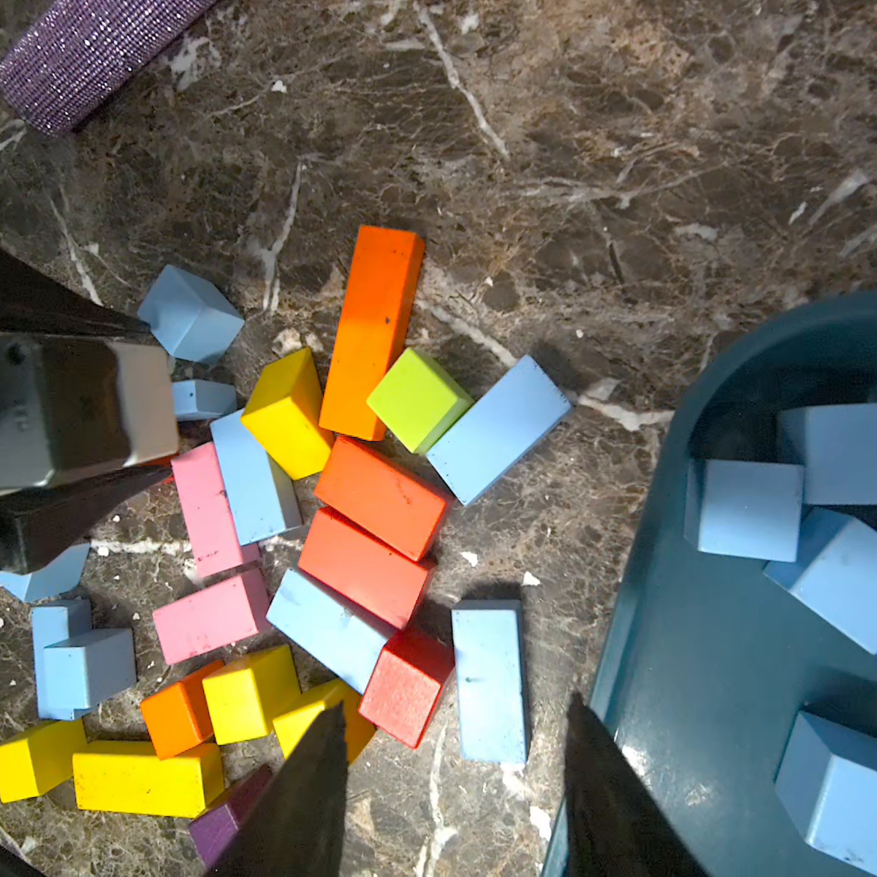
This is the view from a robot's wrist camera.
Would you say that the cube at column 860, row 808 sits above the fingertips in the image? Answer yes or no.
no

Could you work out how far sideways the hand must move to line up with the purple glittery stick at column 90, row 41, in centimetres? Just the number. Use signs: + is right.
-18.5

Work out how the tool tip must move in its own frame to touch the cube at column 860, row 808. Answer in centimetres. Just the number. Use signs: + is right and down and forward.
(13.1, 7.8, 3.1)

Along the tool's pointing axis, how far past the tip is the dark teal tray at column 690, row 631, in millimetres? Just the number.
84

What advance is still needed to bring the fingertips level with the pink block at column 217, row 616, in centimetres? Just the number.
12.3

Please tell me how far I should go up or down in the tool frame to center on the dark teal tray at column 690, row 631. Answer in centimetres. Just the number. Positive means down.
6.0

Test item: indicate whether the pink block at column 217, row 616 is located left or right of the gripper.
left

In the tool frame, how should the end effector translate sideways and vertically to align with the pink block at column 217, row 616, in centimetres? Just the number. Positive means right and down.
(-11.8, 9.2)

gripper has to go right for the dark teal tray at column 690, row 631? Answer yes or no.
yes

